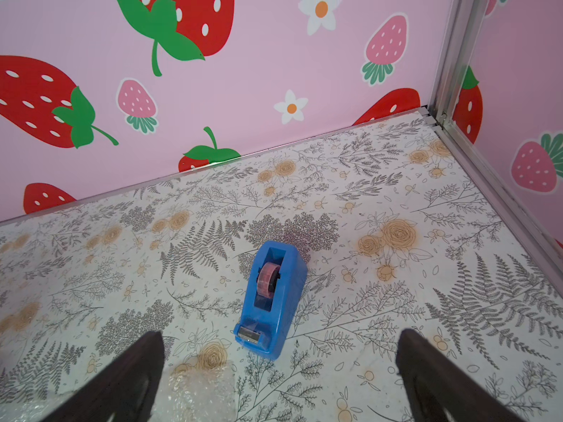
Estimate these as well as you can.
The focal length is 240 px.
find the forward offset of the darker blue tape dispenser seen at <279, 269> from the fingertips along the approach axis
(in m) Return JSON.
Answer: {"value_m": 0.160}
